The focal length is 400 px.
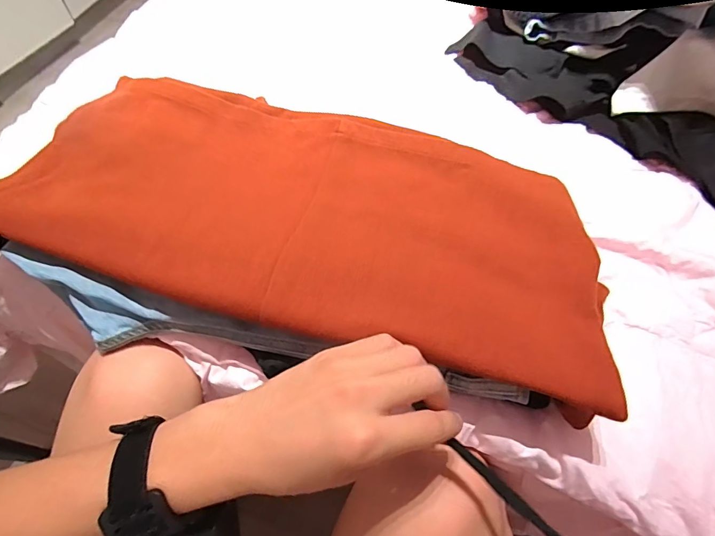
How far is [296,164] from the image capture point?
1.283 feet

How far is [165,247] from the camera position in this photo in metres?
0.32

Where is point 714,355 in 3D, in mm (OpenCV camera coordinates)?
(299, 73, 354)

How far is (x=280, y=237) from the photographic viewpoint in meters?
0.33

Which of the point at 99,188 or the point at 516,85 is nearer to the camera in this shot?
the point at 99,188

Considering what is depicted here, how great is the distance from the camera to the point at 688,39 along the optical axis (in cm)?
46.7

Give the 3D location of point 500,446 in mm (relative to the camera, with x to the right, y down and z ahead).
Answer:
(106, 133, 306)

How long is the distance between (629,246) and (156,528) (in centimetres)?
44.1

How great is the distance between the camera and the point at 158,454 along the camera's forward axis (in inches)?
8.89

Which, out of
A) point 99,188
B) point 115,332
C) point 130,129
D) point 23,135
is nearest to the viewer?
point 115,332

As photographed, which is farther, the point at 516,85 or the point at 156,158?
the point at 516,85

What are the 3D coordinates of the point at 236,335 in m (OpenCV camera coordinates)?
(-0.099, 0.055, 0.323)

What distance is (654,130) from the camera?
1.588ft

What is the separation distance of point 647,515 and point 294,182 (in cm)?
37.5

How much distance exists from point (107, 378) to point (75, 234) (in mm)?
120

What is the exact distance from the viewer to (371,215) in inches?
13.73

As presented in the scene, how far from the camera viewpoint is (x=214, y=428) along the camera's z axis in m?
0.23

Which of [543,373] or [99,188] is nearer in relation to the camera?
[543,373]

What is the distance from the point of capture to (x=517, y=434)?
30.6 cm

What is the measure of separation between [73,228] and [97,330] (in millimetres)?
85

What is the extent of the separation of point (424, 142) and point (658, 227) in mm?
240

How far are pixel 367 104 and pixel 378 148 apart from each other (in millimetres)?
212

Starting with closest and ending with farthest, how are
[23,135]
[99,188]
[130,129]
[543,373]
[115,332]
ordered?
[543,373] → [115,332] → [99,188] → [130,129] → [23,135]
